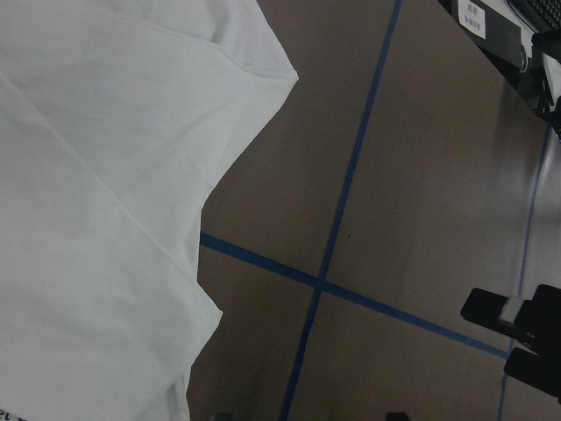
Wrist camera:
Relative to the camera, point [214, 377] sits at a depth of 0.329 meters.
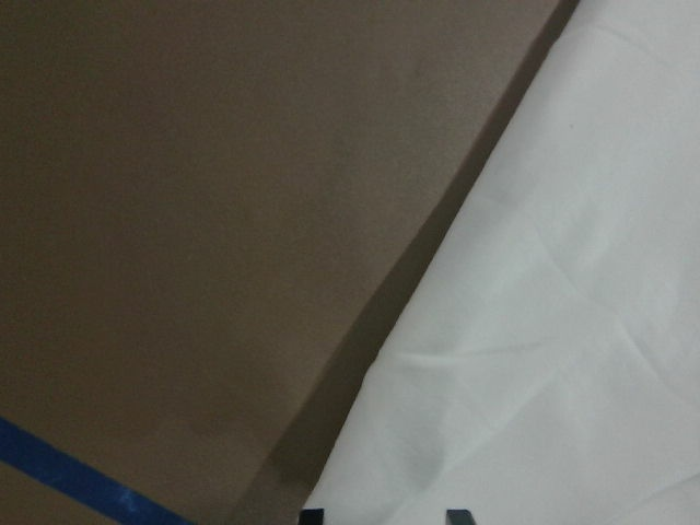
Relative to the camera, point [557, 185] sits at a depth of 0.198 meters.
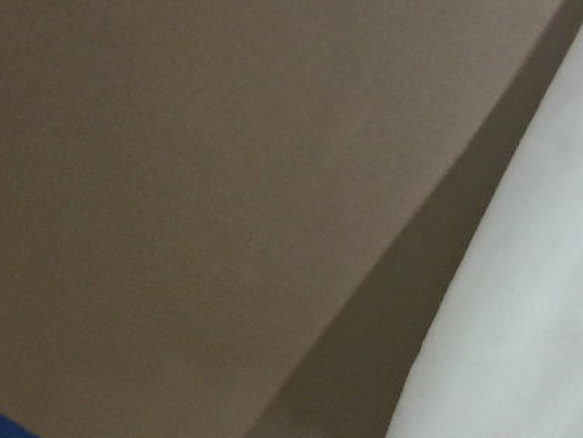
Relative to the camera, point [69, 28] sits at a depth of 0.162 meters.
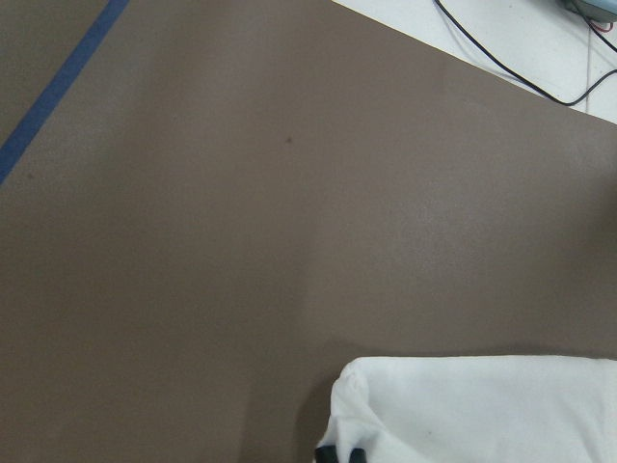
Relative to the camera, point [559, 402] sits at a depth of 0.239 meters.
